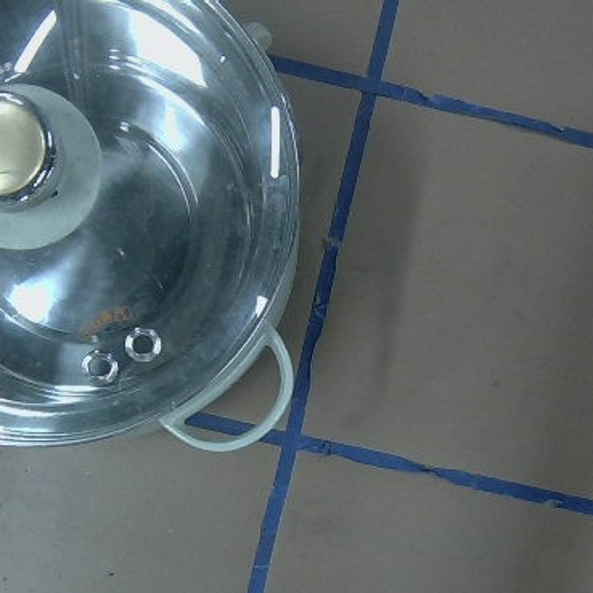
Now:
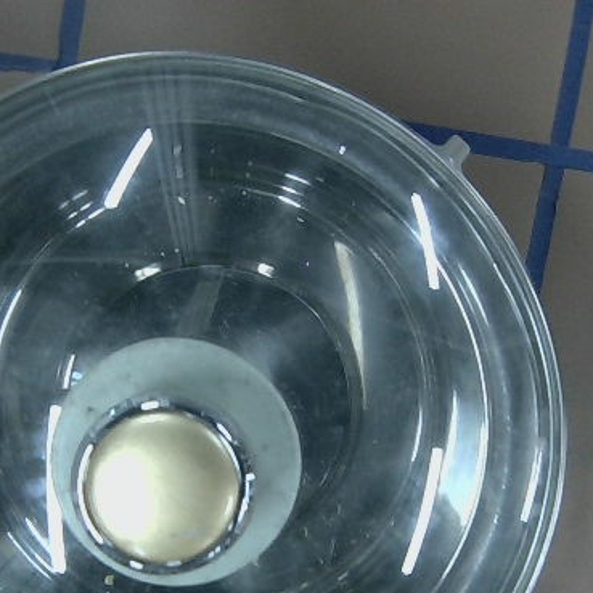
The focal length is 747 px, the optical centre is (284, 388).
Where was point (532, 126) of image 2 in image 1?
[353, 61]
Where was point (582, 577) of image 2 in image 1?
[383, 412]
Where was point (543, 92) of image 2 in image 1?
[363, 38]
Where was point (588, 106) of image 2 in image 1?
[396, 51]
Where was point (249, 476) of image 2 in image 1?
[56, 148]
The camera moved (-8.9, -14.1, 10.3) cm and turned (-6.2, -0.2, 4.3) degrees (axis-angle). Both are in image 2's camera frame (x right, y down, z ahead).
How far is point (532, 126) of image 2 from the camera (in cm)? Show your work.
In image 1: (353, 61)
Lens distortion: small
Corrected for the turn = (353, 61) rotated by (6.2, 0.2, -4.3) degrees = (330, -45)
Shift in x = 330 - 532 = -202 px
Pixels from centre = 330 - 284 = 46 px
Depth = (focal length * move right - pixels from centre * move ahead) / shift = (747 * (-8.9) - 46 * 10.3) / (-202) = (-6648.3 - 473.8) / (-202) = -7122.1 / (-202) = 35.3 cm
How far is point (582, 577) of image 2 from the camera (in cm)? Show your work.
In image 1: (383, 412)
Lens distortion: small
Corrected for the turn = (383, 412) rotated by (6.2, 0.2, -4.3) degrees = (384, 323)
Shift in y = 323 - 577 = -254 px
Pixels from centre = 323 - 388 = -65 px
Depth = (focal length * move down - pixels from centre * move ahead) / shift = (747 * (-14.1) - (-65) * 10.3) / (-254) = (-10532.7 - (-669.5)) / (-254) = -9863.2 / (-254) = 38.8 cm
